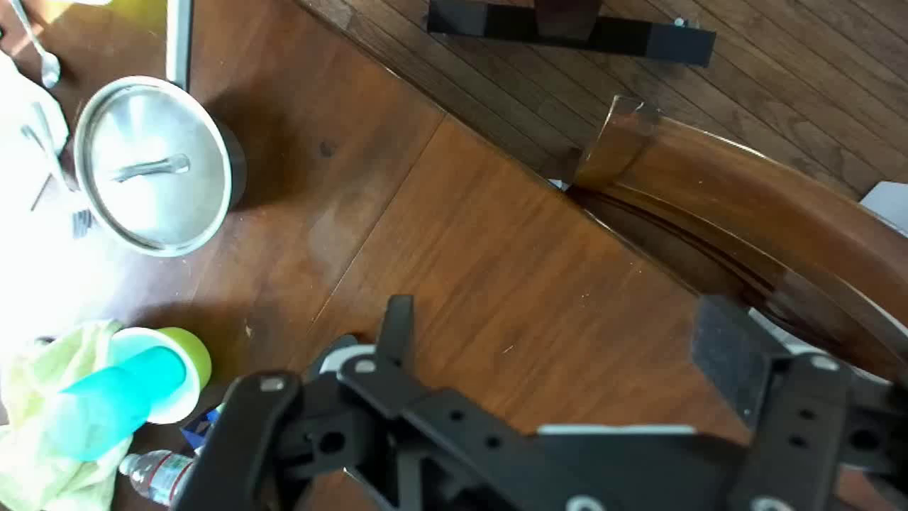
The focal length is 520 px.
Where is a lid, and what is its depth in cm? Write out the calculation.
Location: (152, 162)
Endpoints: (116, 81), (190, 251)
Size in the image = √((190 - 116)² + (251 - 81)²) = 185 px
Physical size ≈ 19.3 cm
Distance = focal length × physical size / size in the image = 520 × 19.3 / 185 = 54.2 cm
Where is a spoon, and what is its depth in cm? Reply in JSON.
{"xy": [48, 59], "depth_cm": 65.5}
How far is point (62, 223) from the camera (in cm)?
71.3
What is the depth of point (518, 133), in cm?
134.6
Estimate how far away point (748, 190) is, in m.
0.413
